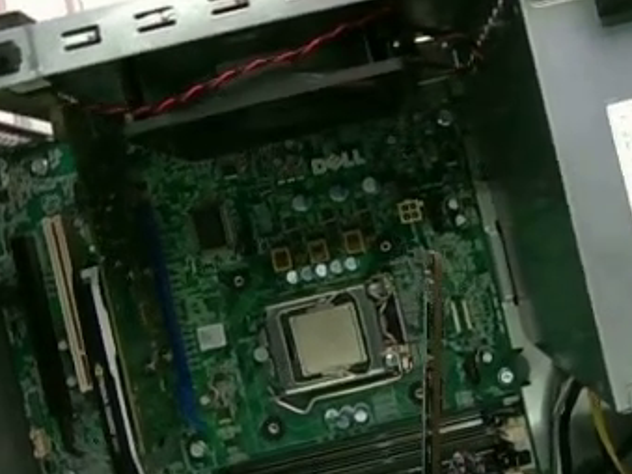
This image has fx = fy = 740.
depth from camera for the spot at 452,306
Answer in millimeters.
365 mm.

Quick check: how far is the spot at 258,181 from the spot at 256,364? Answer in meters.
Around 0.091 m.

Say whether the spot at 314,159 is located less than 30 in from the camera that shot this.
yes

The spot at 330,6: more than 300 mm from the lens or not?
no

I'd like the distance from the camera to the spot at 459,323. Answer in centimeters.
Around 36.5 cm.

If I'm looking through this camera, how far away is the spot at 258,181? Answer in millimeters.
I'd estimate 372 mm.

